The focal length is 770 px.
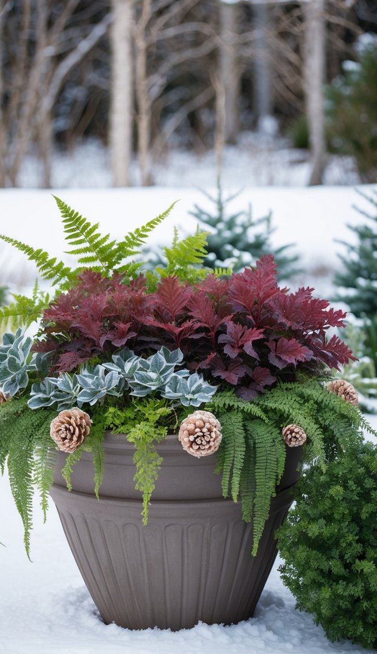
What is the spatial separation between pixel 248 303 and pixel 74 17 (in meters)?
15.9

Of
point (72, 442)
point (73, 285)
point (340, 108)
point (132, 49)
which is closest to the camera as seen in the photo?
point (72, 442)

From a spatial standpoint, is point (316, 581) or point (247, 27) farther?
point (247, 27)

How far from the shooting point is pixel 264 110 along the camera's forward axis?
1621 cm

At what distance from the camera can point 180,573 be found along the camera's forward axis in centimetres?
202

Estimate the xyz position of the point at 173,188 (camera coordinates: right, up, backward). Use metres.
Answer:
(-0.21, 1.95, -10.72)

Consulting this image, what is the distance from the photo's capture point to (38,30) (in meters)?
11.9

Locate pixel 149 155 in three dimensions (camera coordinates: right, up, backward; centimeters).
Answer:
(-71, 315, -1405)

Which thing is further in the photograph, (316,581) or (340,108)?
(340,108)

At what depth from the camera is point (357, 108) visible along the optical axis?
967cm

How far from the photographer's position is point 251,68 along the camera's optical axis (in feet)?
57.5

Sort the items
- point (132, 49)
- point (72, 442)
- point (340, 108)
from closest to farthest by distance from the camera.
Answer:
1. point (72, 442)
2. point (340, 108)
3. point (132, 49)

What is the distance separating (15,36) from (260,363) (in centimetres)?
1459

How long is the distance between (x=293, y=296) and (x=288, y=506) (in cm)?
59

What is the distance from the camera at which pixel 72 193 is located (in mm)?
9742

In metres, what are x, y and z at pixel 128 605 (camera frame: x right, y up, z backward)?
(-0.16, -0.76, -2.09)

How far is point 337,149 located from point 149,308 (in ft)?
33.3

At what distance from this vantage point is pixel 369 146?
9.90m

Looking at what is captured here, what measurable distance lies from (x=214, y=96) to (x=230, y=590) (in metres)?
15.7

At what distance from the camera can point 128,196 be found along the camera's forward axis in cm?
940

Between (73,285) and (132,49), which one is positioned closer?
(73,285)

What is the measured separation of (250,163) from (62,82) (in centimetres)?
523

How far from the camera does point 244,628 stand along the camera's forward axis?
83.2 inches
